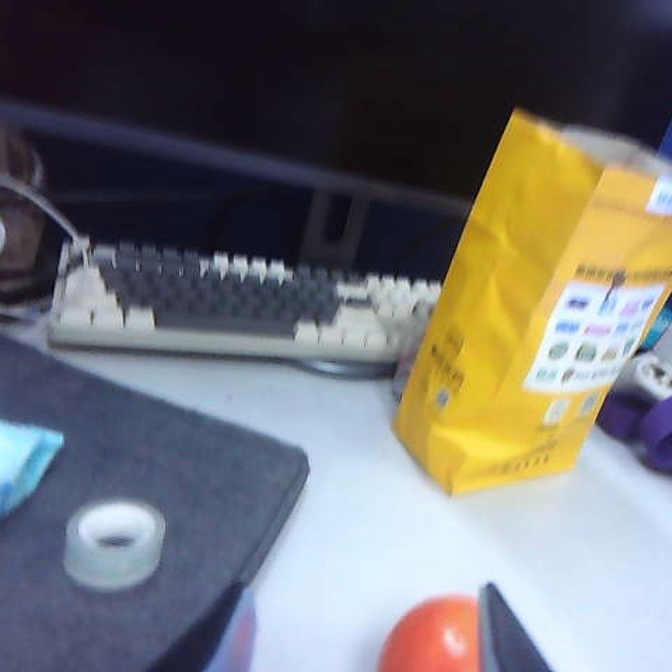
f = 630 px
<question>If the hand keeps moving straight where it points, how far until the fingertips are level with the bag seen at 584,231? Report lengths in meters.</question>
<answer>About 0.32 m.</answer>
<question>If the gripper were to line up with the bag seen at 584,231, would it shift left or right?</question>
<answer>It's right for the bag seen at 584,231.</answer>
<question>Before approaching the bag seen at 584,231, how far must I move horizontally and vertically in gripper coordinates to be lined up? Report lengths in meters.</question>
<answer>Move 0.11 m right and 0.06 m down.</answer>
